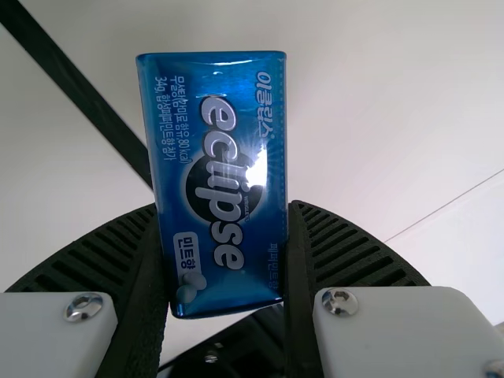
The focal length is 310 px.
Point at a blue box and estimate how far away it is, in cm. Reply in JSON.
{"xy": [214, 105], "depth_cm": 7.8}
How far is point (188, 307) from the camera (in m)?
0.090
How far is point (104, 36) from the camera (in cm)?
18.2
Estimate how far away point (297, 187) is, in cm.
20.3
